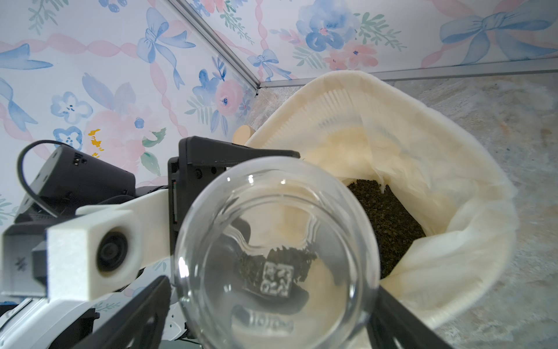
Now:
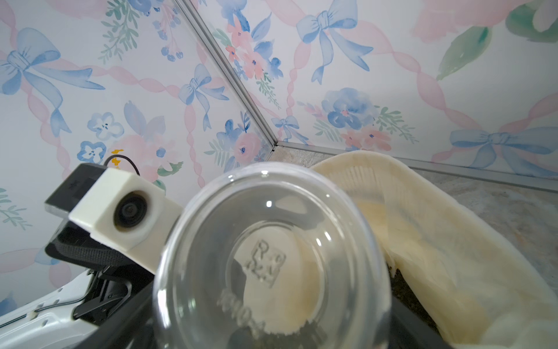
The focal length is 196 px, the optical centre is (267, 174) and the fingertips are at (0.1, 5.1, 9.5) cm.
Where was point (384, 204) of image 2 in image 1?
[362, 125]
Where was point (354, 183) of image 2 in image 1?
[332, 110]
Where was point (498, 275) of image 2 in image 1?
[461, 170]
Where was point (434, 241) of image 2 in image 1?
[411, 151]
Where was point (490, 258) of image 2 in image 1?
[453, 155]
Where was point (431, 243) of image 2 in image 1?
[409, 154]
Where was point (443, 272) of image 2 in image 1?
[419, 178]
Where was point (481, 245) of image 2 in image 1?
[446, 145]
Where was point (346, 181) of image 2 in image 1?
[323, 110]
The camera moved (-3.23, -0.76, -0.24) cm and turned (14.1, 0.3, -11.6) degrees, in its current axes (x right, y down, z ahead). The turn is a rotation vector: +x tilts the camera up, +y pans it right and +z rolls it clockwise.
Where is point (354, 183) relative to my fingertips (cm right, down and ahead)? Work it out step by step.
In image 1: (332, 110)
Lens distortion: small, but non-square pixels can throw off triangulation
Depth ≈ 29.5 cm
Right of the camera ≈ 13.3 cm
Down from the camera ≈ 1.2 cm
From the fingertips = (right, down, depth) - fingertips = (13.3, 1.2, 29.5) - (0.1, 5.1, 9.5) = (13.2, -3.9, 20.0) cm
If I closed now, would that point be between the fingertips? no
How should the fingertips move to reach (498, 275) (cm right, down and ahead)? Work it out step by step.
In image 1: (461, 170)
Lens distortion: small
With the camera's turn undone = (461, 170) rotated by (-14.1, -0.3, 11.6) degrees = (461, 260)
Parallax in x = 461 - 498 = -37 px
Pixels from centre = 461 - 267 = 194 px
Depth = (focal length · move right - pixels from centre · move ahead) / parallax = (196 · (-3.23) - 194 · (-0.24)) / (-37) = (-633.08 - (-46.56)) / (-37) = -586.52 / (-37) = 15.9 cm
Right of the camera ≈ 18.9 cm
Down from the camera ≈ 7.6 cm
From the fingertips = (right, down, depth) - fingertips = (18.9, 7.6, 15.9) - (0.1, 5.1, 9.5) = (18.8, 2.5, 6.4) cm
If I closed now, would that point be between the fingertips? no
